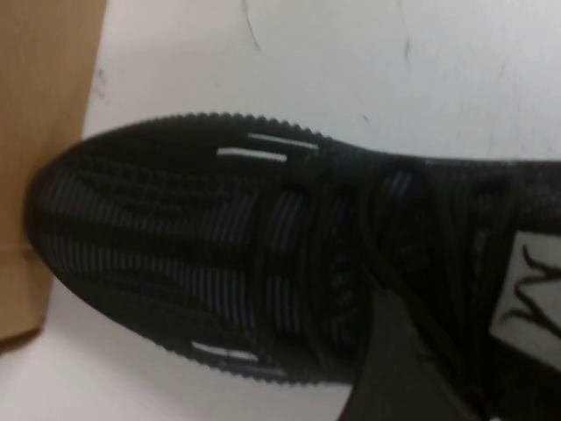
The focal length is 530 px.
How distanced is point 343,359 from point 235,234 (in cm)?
5.0

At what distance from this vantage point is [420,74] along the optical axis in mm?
221

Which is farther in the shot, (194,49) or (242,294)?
(194,49)

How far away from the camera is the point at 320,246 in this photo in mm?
154

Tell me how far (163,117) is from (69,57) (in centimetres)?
4.3

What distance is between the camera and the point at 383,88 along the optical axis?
22.2cm

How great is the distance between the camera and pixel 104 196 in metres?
0.187

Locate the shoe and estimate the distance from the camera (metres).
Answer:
(193, 246), 0.171 metres

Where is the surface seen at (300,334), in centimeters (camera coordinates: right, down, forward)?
(0.7, 3.5, 15.9)

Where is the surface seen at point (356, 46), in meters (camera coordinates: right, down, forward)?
(0.033, -0.072, 0.224)

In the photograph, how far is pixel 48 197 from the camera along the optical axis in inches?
7.72

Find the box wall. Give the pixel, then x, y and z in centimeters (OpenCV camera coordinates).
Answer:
(36, 131), at (-9.2, -3.3, 20.3)

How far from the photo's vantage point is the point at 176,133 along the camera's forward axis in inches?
7.47

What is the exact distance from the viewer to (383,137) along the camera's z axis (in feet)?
0.729

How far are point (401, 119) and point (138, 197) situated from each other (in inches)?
4.43

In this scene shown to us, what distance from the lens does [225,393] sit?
0.230 meters

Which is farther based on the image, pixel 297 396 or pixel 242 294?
pixel 297 396

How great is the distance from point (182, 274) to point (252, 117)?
0.080 meters
